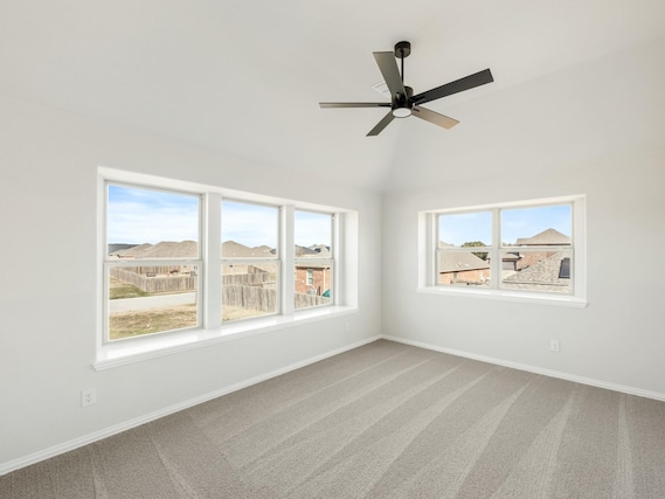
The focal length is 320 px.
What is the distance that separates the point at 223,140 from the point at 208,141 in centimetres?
14

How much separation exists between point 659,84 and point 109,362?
4.95 metres

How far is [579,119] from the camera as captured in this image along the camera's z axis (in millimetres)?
3070

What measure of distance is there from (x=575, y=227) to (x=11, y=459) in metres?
5.43

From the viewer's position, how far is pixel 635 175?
3120mm

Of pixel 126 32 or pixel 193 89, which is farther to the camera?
pixel 193 89

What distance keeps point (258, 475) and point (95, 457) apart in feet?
3.85

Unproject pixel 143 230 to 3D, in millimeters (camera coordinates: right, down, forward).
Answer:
(-1783, -177, 3139)

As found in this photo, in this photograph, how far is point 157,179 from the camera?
2933mm

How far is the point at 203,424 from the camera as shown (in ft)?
8.83

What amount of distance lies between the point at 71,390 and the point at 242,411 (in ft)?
4.13

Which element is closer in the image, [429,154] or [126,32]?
[126,32]

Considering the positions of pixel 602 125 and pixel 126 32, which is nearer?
pixel 126 32

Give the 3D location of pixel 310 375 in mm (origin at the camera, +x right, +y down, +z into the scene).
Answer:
(-246, 1441, 3720)

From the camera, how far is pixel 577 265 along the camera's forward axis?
3675mm

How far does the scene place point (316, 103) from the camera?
3166 millimetres

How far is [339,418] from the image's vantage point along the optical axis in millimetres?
2757

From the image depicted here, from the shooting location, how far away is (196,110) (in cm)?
276

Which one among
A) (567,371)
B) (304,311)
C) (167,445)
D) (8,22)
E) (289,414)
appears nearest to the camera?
(8,22)

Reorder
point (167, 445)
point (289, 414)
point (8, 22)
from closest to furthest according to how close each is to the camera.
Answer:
point (8, 22), point (167, 445), point (289, 414)

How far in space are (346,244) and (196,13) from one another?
11.3 ft

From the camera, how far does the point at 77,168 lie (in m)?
2.45

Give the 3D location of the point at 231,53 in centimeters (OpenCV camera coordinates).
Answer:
(-75, -147, 245)
